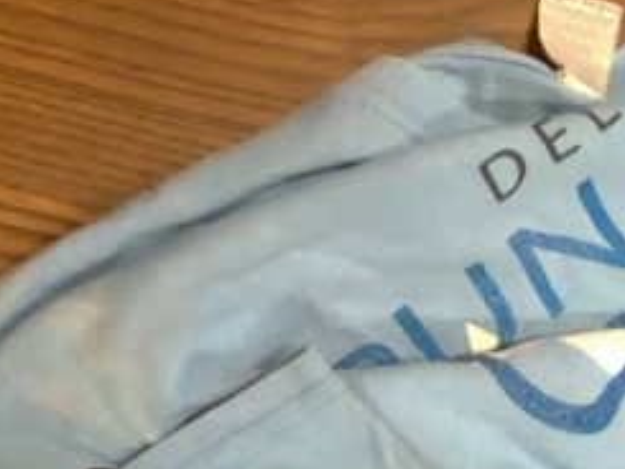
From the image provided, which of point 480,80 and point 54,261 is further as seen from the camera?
point 480,80

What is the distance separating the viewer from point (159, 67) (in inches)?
10.57

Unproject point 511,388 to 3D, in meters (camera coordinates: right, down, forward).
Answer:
(0.058, 0.046, 0.260)

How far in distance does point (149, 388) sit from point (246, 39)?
0.118 meters

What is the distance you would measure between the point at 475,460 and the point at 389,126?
0.104 m

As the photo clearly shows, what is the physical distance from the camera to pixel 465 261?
0.264 metres

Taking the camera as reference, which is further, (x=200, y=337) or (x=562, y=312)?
(x=562, y=312)

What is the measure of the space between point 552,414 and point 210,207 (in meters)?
0.120

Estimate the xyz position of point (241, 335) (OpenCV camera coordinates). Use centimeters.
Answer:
(-2.2, 3.0, 25.0)

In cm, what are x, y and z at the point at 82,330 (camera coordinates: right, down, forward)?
(-6.9, 2.9, 24.1)

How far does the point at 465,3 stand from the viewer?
28.6cm

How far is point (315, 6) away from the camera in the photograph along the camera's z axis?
27.9cm

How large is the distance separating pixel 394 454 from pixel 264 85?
0.122 metres

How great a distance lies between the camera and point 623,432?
0.267m

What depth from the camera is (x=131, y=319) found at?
0.242 m

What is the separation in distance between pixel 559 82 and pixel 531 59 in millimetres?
12

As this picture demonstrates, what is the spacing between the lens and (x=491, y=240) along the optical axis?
26.4 centimetres

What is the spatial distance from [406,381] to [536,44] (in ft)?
0.394

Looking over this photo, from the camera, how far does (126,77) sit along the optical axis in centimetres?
26.6

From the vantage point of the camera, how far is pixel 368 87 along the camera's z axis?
271 mm

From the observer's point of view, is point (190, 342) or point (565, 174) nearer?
point (190, 342)
